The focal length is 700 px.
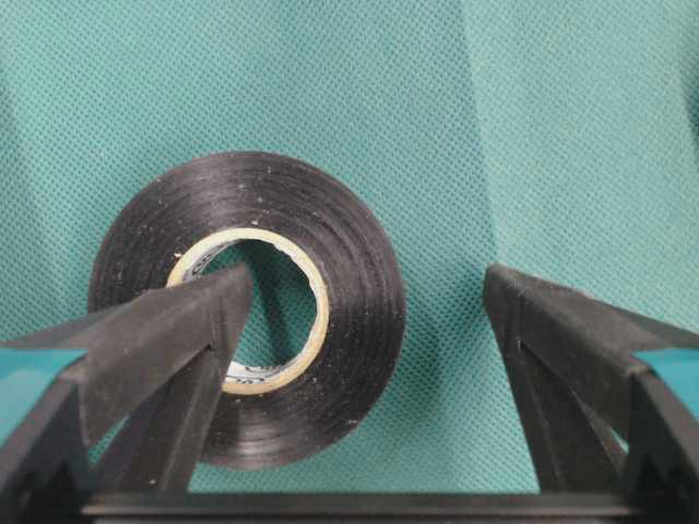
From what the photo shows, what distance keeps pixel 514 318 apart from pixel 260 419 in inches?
2.33

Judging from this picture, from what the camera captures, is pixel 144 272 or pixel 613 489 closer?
pixel 613 489

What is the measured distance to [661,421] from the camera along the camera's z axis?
0.278 ft

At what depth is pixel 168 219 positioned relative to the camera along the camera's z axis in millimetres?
151

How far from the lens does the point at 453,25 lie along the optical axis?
166mm

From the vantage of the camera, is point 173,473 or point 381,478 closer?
point 173,473

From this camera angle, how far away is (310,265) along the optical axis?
15.1 cm

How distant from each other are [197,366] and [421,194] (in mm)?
67

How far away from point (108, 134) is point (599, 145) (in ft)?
0.390

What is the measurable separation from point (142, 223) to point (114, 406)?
5.5cm

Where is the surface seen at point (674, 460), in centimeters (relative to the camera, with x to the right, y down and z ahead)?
(4.0, 2.4, 8.3)

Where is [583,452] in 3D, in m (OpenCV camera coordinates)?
(0.044, 0.035, 0.124)

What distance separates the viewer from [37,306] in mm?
171

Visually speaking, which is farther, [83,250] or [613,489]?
[83,250]

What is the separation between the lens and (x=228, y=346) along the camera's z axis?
0.160 m

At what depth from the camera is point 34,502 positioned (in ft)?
0.282

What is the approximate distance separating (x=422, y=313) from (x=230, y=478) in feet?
0.206

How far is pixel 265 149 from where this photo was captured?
16.8cm

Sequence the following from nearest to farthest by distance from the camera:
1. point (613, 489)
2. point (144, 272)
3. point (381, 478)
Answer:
point (613, 489)
point (144, 272)
point (381, 478)

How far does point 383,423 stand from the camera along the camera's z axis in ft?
0.565

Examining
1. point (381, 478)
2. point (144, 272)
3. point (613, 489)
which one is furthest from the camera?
point (381, 478)

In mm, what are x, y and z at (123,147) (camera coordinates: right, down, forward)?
(-52, -27, 169)

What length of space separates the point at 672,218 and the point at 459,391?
0.218 feet
